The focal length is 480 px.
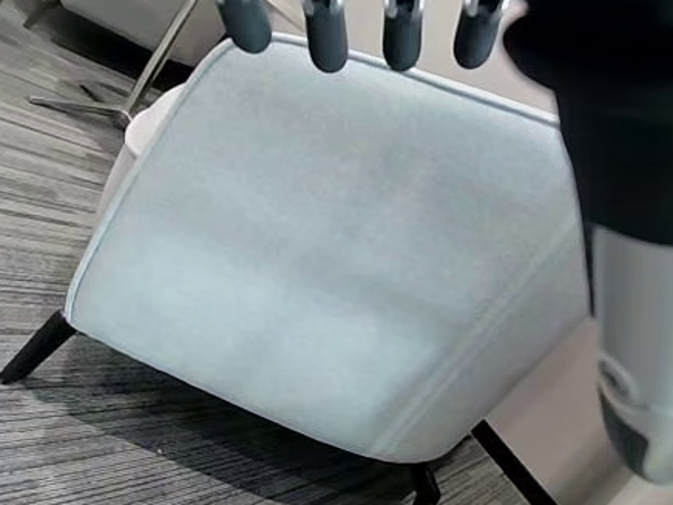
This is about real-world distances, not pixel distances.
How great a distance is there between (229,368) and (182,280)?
0.365ft

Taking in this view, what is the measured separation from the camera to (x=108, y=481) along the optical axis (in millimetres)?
589

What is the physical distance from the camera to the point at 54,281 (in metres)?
0.79

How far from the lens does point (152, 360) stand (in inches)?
21.13

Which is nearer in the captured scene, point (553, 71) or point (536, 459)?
point (553, 71)

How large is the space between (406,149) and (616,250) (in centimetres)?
38.6

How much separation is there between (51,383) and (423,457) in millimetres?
479

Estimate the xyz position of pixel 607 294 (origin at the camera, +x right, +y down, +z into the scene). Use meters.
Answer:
(0.042, 0.007, 0.072)

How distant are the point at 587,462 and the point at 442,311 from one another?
2.547 ft

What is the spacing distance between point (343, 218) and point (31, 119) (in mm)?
922

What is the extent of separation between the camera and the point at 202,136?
0.45m

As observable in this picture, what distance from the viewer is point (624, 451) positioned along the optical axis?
87mm

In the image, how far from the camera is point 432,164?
441 millimetres

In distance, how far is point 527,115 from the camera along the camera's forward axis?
1.387ft

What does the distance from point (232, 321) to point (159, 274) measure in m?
0.09

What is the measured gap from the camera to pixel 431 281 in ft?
1.61

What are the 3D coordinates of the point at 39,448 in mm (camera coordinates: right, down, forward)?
(-331, 220, 579)

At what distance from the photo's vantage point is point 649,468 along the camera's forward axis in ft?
0.28

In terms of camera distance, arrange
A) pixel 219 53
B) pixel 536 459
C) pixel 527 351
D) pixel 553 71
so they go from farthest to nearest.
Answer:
pixel 536 459, pixel 527 351, pixel 219 53, pixel 553 71

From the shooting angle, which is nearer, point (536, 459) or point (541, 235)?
point (541, 235)

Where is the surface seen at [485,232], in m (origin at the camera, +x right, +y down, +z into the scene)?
(0.148, -0.020, 0.464)

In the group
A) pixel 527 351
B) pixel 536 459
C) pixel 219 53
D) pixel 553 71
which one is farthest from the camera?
pixel 536 459

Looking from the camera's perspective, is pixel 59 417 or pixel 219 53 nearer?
pixel 219 53
